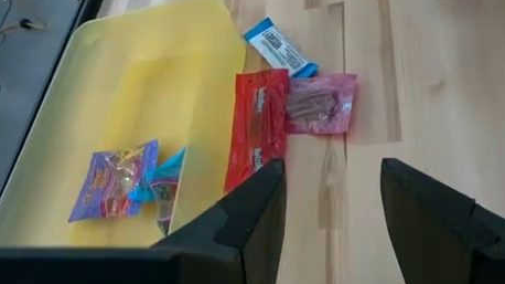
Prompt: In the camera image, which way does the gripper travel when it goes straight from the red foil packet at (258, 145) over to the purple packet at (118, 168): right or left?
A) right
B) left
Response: B

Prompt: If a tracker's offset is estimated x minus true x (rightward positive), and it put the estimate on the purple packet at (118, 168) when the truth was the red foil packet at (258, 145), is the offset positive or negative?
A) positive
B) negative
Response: B

